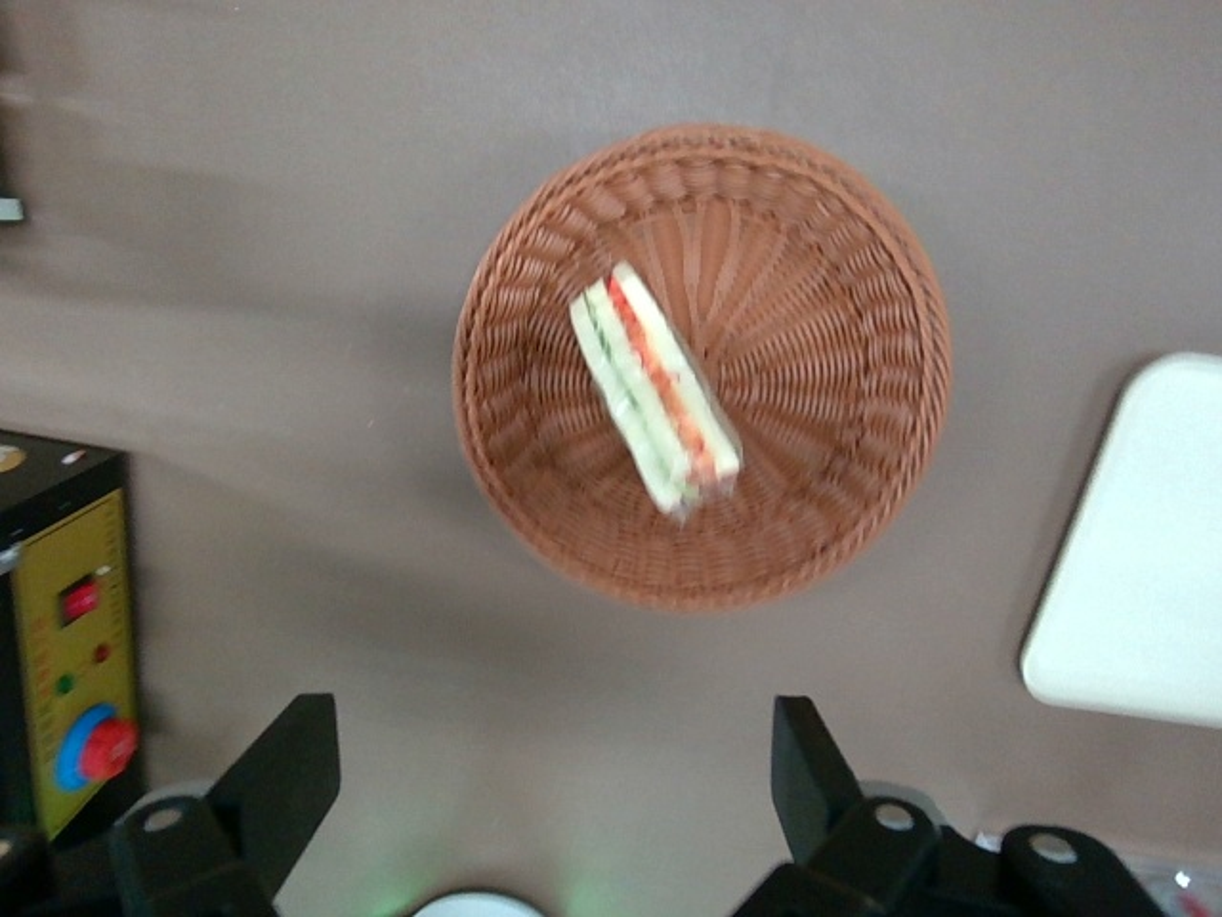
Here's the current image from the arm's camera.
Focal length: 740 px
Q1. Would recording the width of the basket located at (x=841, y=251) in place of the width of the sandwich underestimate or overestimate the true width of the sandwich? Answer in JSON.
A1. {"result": "overestimate"}

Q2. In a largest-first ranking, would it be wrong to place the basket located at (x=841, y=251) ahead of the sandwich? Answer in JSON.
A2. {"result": "no"}

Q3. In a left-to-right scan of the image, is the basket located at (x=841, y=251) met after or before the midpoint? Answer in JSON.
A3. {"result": "after"}

